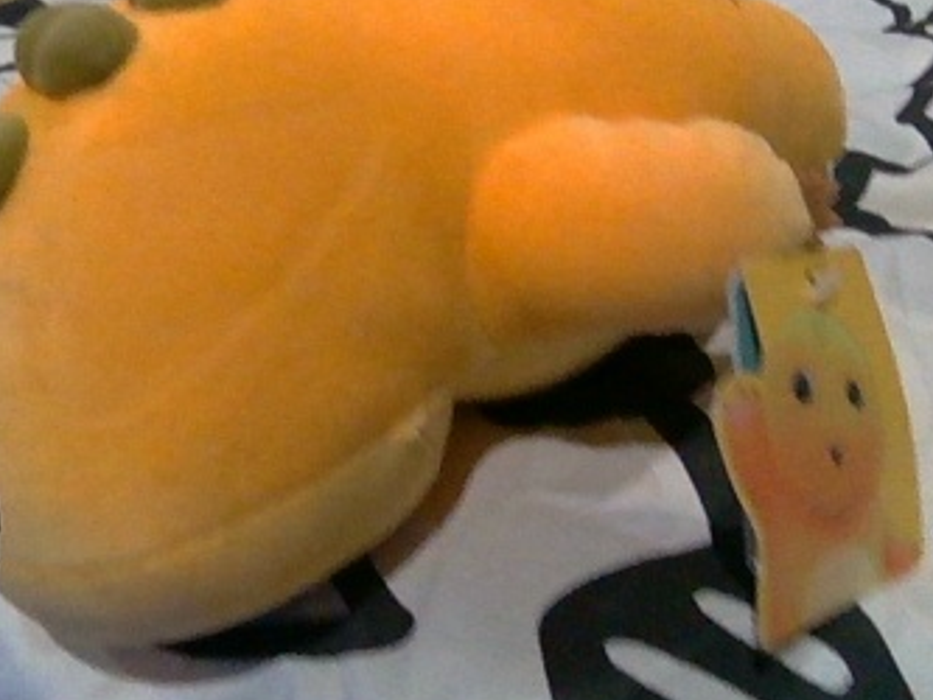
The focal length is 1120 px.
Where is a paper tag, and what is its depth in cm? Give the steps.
Pixel: (819, 443)
Opposite edges: (775, 255), (851, 605)
Apparent size = √((851 − 775)² + (605 − 255)²) = 358 px
True size ≈ 7.0 cm
Distance = focal length × true size / apparent size = 1120 × 7.0 / 358 = 21.9 cm
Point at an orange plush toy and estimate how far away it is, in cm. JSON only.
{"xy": [320, 217], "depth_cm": 20.7}
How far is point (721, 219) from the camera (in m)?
0.215
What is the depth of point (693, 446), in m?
0.264
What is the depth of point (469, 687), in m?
0.219
